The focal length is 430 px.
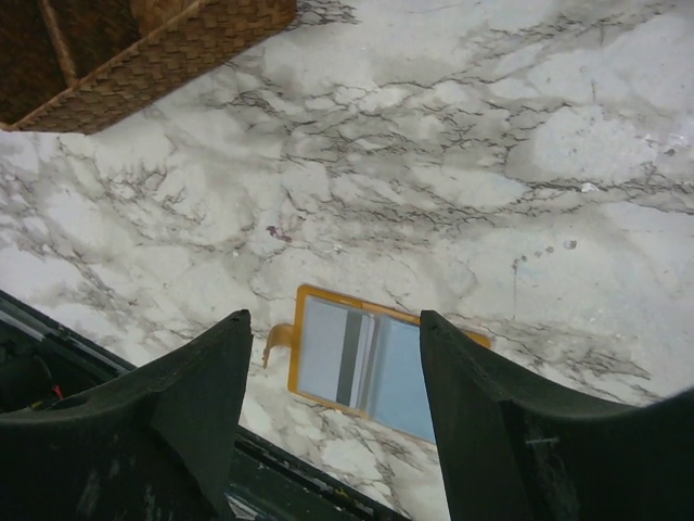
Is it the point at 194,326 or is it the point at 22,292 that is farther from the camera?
the point at 22,292

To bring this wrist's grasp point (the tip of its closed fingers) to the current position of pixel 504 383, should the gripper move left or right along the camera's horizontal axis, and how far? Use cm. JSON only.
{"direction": "right", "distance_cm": 3.5}

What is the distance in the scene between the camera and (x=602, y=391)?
0.945ft

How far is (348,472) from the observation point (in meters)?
0.390

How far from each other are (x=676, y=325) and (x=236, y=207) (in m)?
0.332

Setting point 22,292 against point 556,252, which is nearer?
point 556,252

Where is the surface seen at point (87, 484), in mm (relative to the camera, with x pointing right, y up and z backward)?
(-37, -31, -58)

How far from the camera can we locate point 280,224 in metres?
0.356

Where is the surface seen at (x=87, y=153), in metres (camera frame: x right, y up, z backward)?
(-0.265, 0.111, -0.424)

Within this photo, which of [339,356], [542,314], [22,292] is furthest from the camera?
[22,292]

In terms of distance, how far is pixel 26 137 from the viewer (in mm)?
454

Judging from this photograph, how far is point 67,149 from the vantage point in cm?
43.3

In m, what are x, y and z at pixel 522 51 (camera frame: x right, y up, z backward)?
(0.106, 0.131, -0.260)

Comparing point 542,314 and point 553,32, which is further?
point 542,314

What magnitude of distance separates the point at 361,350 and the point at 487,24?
0.246m

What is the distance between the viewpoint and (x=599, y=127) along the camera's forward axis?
254 millimetres

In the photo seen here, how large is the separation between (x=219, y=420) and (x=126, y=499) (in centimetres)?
4.5

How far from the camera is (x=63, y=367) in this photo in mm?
515

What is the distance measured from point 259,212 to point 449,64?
0.611 feet

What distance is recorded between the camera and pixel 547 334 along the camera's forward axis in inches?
11.55

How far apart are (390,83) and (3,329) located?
1.938 feet

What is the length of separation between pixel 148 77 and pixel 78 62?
4.7 cm

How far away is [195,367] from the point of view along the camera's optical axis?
96 mm

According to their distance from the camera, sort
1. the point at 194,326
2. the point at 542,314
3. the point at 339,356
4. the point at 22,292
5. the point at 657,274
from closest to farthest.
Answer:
the point at 657,274, the point at 542,314, the point at 339,356, the point at 194,326, the point at 22,292

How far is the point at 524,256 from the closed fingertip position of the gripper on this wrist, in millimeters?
187

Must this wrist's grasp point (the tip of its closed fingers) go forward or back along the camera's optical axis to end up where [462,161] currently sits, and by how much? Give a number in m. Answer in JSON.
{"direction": "forward", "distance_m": 0.140}

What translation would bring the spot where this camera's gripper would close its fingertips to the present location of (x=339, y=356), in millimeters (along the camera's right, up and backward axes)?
(-3, -58, -205)
